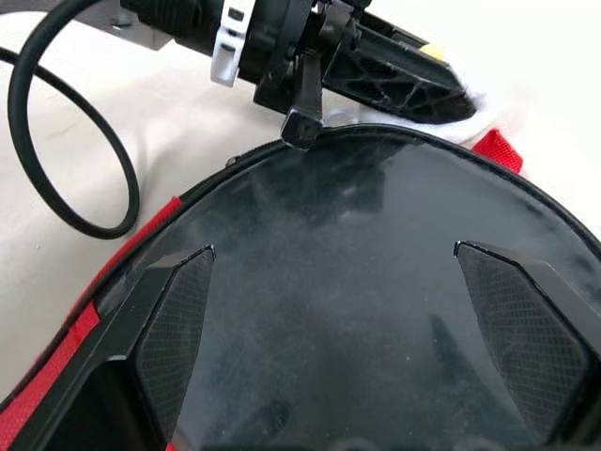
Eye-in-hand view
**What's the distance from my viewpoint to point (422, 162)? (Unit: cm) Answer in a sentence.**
Its depth is about 16.9 centimeters.

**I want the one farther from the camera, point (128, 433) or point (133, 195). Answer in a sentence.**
Point (133, 195) is further away.

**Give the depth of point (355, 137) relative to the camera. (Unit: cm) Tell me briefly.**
17.1 centimeters.

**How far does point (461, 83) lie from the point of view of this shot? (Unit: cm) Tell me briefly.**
16.6 centimeters, roughly.

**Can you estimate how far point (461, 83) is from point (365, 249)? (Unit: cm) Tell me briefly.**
Close to 8.9 centimeters.

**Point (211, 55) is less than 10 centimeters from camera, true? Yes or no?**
No

